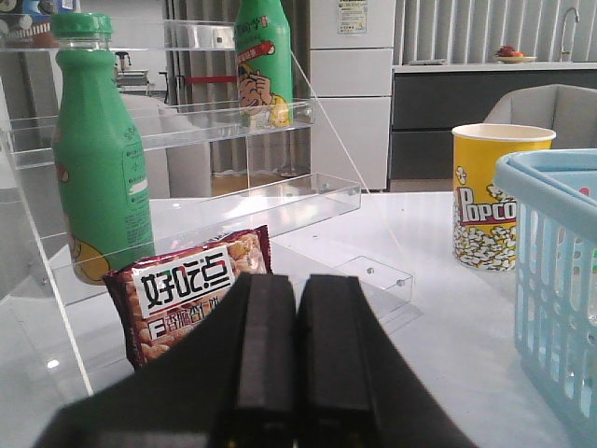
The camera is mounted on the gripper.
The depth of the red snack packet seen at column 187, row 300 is 36 cm.
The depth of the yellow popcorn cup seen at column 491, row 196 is 56 cm.
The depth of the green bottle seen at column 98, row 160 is 34 cm.
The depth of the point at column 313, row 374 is 8 cm.
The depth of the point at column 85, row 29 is 32 cm.
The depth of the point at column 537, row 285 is 37 cm.
